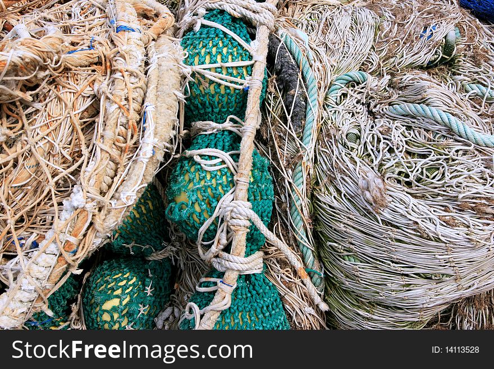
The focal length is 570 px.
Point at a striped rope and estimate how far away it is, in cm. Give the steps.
Position in the image: (305, 160)
Edges: (284, 32), (320, 291)
Size in pixels = √((320 - 284)² + (291 - 32)²) = 261 px
Real size ≈ 54.0 cm
Distance = focal length · real size / size in pixels = 570 · 54.0 / 261 = 117.9 cm
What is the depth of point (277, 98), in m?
1.229
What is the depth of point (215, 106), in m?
1.153
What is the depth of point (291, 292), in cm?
116.2
